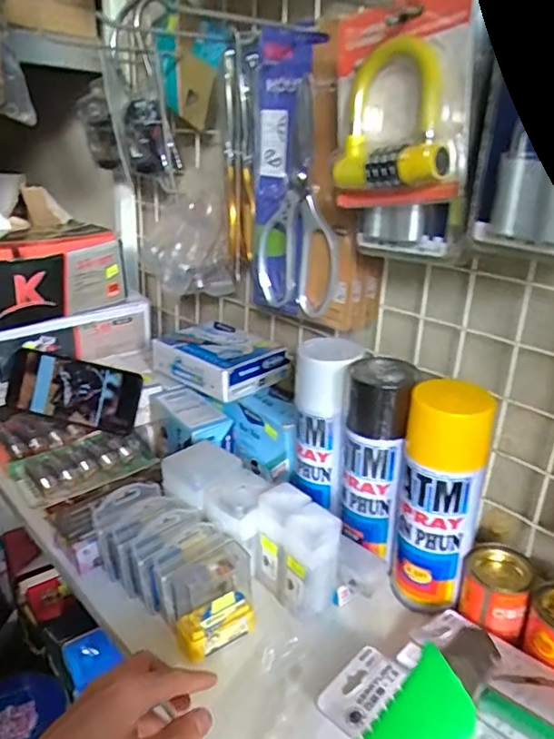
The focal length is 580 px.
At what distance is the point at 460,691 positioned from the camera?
8.91 inches

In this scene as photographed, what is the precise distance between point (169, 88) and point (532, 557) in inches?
27.25

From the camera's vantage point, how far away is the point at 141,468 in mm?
640

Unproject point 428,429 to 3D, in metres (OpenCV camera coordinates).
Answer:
(0.121, 0.048, 0.467)

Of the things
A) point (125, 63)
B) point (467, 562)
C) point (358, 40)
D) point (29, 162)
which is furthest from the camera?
point (29, 162)

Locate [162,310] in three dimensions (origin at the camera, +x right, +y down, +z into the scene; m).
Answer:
(-0.179, -0.093, 0.911)

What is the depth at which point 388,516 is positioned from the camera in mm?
531

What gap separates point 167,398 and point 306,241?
0.280m

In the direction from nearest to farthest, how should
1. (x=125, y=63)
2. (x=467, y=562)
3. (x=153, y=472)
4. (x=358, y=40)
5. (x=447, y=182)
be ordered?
1. (x=447, y=182)
2. (x=358, y=40)
3. (x=467, y=562)
4. (x=153, y=472)
5. (x=125, y=63)

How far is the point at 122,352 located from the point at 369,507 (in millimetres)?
446

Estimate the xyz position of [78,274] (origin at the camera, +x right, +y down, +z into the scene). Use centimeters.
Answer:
(-24.8, -11.9, 73.2)

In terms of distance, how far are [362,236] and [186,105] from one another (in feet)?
1.278

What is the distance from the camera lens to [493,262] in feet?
1.619

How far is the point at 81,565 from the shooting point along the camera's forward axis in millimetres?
561

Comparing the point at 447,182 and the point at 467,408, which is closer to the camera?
the point at 447,182

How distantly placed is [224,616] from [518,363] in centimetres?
32.7

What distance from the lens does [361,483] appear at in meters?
0.523

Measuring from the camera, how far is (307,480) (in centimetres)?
58.6

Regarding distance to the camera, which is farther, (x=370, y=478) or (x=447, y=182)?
(x=370, y=478)

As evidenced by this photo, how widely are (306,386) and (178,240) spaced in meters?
0.274

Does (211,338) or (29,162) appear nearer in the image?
(211,338)

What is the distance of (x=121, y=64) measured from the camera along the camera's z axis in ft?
2.586

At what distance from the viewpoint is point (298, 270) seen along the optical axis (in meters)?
0.569
